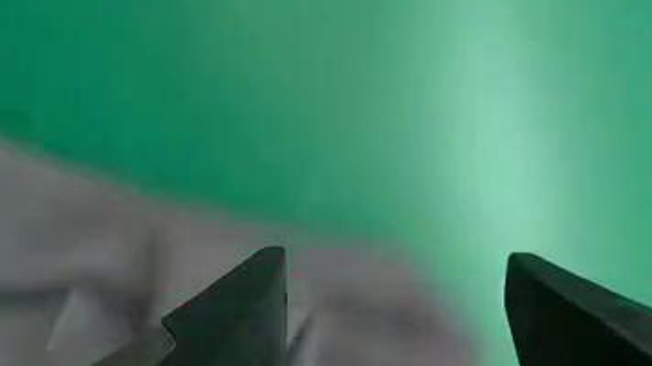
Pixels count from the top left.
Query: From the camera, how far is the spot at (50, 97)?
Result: 31 centimetres
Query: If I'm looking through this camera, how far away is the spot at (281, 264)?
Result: 10 centimetres
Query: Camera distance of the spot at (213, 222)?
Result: 29 centimetres
